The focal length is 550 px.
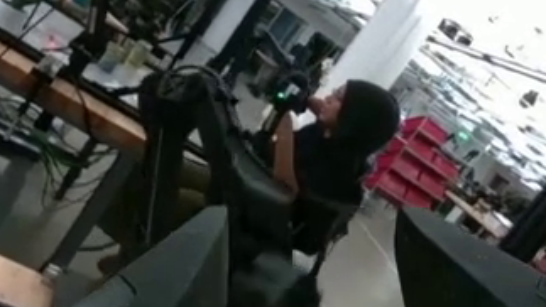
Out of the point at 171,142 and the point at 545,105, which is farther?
the point at 545,105

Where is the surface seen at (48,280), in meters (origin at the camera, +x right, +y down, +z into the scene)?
(-0.300, 0.170, 0.732)

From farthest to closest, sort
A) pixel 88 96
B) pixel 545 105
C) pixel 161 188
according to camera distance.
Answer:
pixel 545 105 > pixel 88 96 > pixel 161 188

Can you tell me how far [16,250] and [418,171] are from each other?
383.7 centimetres

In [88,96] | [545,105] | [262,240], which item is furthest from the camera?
[545,105]

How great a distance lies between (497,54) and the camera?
16.576 feet

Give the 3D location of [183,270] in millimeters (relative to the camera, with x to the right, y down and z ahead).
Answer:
(-12, 16, 76)

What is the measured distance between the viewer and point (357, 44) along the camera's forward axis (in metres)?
5.06

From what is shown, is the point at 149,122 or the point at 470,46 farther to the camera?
the point at 470,46

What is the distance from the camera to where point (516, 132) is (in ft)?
16.24

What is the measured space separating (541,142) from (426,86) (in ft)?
3.71

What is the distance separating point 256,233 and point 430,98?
4.98 metres

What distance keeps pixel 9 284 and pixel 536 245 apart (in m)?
0.66

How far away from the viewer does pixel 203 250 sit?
0.271 feet

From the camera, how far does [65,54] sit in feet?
5.64

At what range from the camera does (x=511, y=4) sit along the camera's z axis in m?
5.01

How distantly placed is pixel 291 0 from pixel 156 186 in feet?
15.59

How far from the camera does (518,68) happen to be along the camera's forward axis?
15.795 feet

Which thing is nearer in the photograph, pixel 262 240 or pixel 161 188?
pixel 262 240

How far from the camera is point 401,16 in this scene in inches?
197.43

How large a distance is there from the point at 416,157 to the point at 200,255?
5.23m

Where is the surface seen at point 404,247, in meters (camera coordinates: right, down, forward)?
(0.024, 0.017, 0.101)

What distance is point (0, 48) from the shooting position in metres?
1.50
